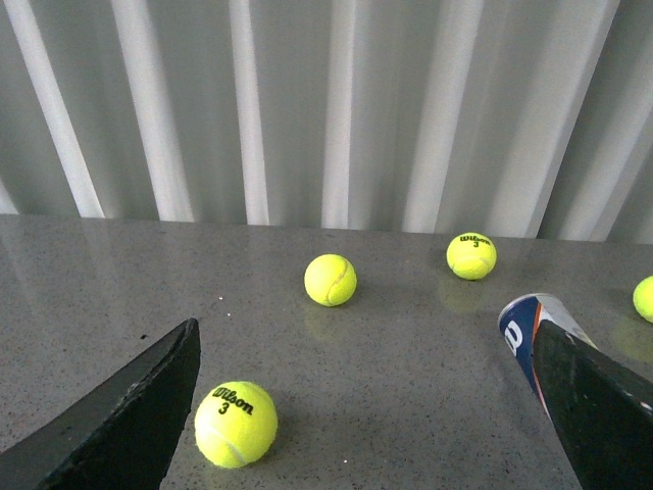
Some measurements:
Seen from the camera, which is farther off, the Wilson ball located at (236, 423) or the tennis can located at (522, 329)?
the tennis can
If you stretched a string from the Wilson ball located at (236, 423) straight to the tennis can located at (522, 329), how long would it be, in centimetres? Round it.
approximately 28 cm
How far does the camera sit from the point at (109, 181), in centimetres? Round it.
approximately 69 cm
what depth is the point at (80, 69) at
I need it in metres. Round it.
approximately 0.59 m
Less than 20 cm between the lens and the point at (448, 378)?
nope
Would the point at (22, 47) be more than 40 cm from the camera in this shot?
yep
